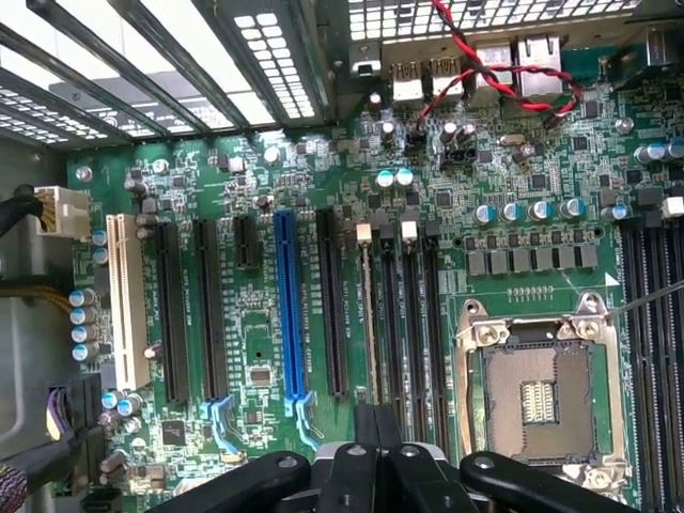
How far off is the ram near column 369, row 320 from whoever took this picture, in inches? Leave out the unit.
7.9
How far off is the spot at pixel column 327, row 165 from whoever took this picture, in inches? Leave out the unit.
8.3
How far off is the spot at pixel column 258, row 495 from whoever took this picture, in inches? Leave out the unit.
3.4
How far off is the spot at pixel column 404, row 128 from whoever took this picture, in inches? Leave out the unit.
8.1
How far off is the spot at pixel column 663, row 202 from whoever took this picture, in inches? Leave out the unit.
7.2
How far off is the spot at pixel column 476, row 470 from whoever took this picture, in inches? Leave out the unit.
3.7
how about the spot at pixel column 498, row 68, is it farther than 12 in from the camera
no
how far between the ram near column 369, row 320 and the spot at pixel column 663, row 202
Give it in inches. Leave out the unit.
5.5
